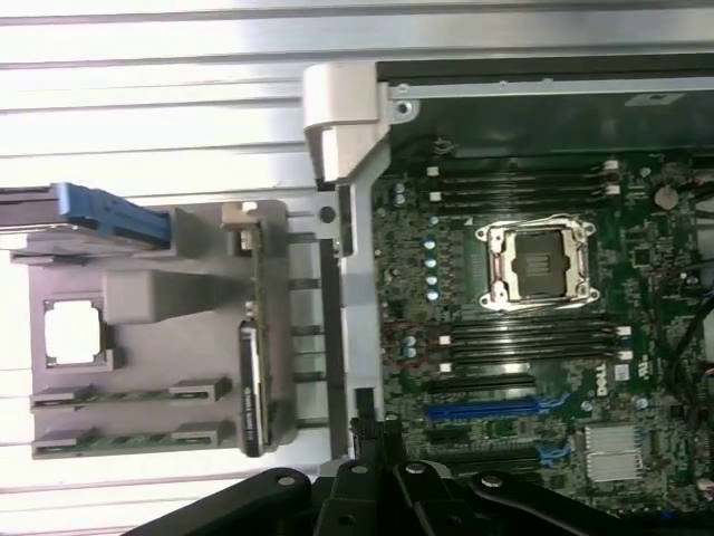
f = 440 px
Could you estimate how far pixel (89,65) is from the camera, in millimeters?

approximately 380 millimeters

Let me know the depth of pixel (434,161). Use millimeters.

approximately 355 millimeters

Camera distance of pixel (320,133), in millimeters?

approximately 225 millimeters

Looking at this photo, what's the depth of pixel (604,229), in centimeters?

approximately 36.9 centimeters

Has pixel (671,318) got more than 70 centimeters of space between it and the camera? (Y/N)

N

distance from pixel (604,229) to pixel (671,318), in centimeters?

approximately 9.5 centimeters

